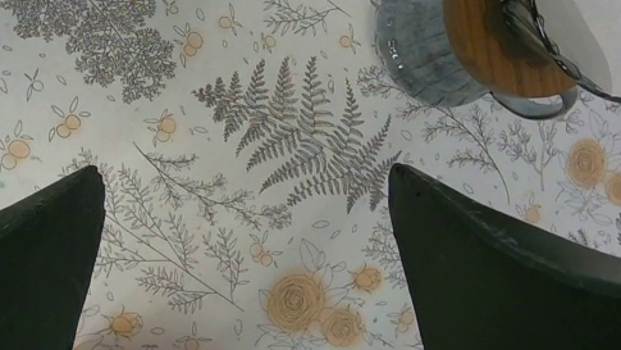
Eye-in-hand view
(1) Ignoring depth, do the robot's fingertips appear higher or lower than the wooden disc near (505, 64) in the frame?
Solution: The robot's fingertips are lower in the frame.
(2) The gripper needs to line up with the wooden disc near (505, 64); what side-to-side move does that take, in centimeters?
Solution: It's 13.9 cm to the right.
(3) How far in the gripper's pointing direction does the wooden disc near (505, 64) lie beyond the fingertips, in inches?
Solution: Looks like 4.4 in.
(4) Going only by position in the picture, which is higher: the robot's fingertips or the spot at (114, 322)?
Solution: The robot's fingertips are higher in the picture.
